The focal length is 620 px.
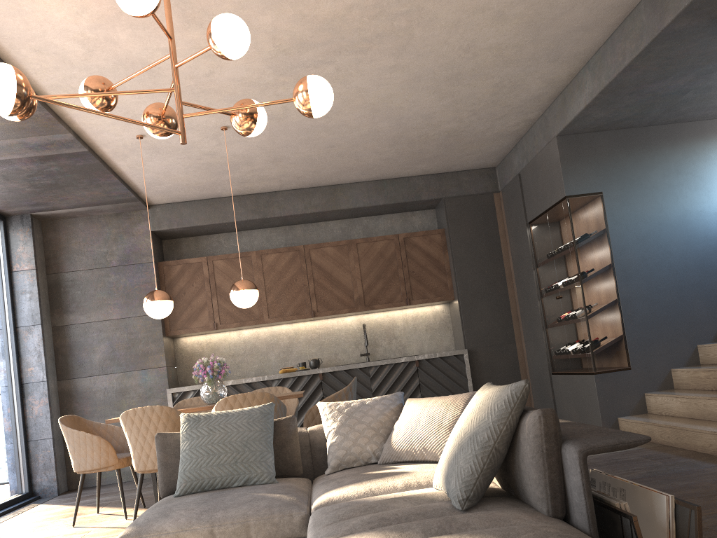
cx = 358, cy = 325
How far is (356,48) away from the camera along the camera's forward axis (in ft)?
13.8

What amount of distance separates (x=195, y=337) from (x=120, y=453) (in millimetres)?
2599

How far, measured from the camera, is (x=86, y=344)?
6891 millimetres

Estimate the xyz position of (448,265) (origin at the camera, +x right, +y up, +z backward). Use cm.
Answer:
(107, 72, -738)

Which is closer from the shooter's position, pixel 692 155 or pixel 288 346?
pixel 692 155

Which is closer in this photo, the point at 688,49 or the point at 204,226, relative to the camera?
the point at 688,49

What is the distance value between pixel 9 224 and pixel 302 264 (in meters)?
3.16

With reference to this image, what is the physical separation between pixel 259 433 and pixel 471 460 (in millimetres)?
1468

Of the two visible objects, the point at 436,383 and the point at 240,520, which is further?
the point at 436,383

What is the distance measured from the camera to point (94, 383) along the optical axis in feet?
22.5

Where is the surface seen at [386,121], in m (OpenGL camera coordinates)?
(0.25, 1.83, -5.55)

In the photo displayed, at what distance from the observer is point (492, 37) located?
4.31m

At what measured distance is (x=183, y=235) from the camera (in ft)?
24.4

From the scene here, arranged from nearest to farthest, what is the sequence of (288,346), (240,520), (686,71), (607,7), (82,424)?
1. (240,520)
2. (607,7)
3. (686,71)
4. (82,424)
5. (288,346)

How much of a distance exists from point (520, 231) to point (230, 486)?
15.6 ft

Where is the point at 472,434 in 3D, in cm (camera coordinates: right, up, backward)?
(41, -39, -219)

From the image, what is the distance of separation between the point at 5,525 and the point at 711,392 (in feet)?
19.1

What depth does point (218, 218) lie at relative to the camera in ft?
23.3

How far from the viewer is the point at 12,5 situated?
10.8 ft

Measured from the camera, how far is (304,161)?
248 inches

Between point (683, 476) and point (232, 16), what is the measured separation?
3506 mm

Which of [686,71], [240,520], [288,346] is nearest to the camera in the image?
[240,520]

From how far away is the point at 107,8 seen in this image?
3.43 m
